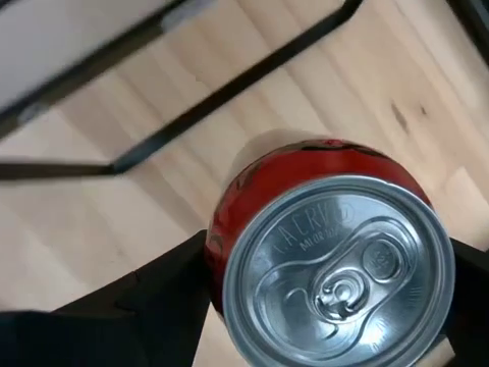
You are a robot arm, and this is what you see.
**Straight-line distance, gripper fingertips to the can? In meters, please.**
0.034 m

